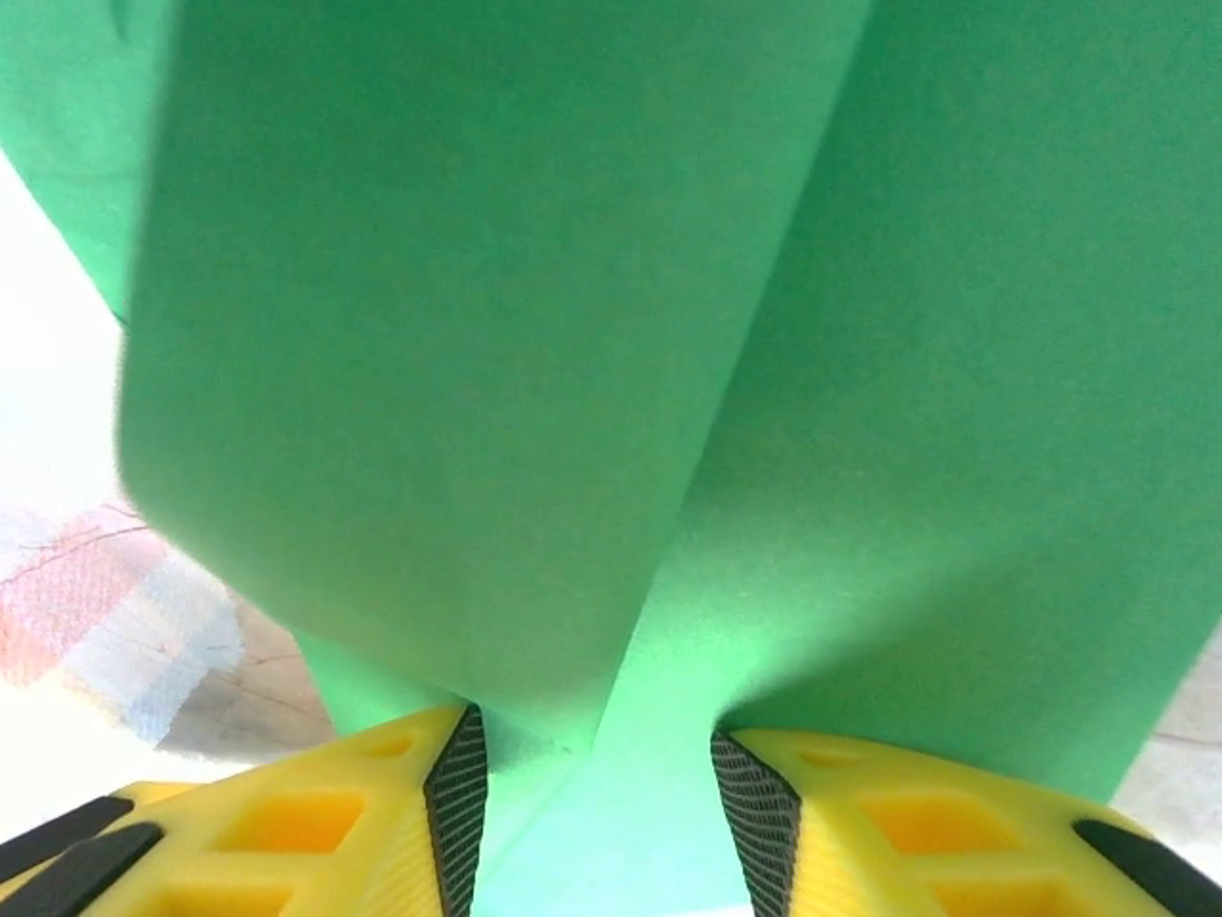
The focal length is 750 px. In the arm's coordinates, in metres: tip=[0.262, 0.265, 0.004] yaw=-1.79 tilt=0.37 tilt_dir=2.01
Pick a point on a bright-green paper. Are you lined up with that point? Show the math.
Bright-green paper: at (642, 373)
Going straight down, the gripper lands at: (613, 744)
Gap right in the image ≈ 0.003 m
Gap up in the image ≈ 0.056 m
Image right, in the arm's axes = (cos(yaw), sin(yaw)) = (cos(-1.79), sin(-1.79)) = (-0.217, -0.976)
Image up, in the arm's axes = (-sin(yaw), cos(yaw)) = (0.976, -0.217)
Move = gap right × image right + gap up × image up = 0.003 × (-0.217, -0.976) + 0.056 × (0.976, -0.217) = (0.054, -0.015) m
Target = tip + move = (0.262, 0.265) + (0.054, -0.015) = (0.316, 0.250) m
Distance to move = √(0.054² + (-0.015)²) = 0.056 m
Lined up (within 0.02 m)? 0.056 ≥ 0.02, so no
